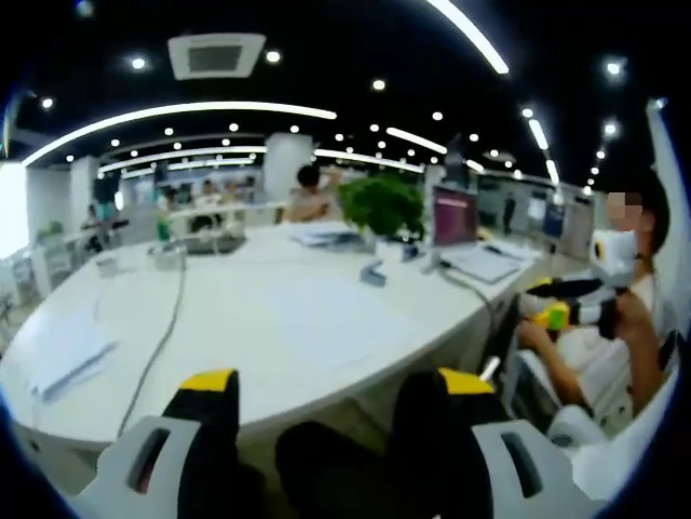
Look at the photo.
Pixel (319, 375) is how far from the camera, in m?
0.26

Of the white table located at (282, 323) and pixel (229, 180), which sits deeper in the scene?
pixel (229, 180)

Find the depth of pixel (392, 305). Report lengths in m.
0.45

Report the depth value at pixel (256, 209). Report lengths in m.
2.93

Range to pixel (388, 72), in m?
2.45

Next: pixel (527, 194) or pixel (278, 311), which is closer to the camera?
pixel (278, 311)

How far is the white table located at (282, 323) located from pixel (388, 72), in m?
3.71

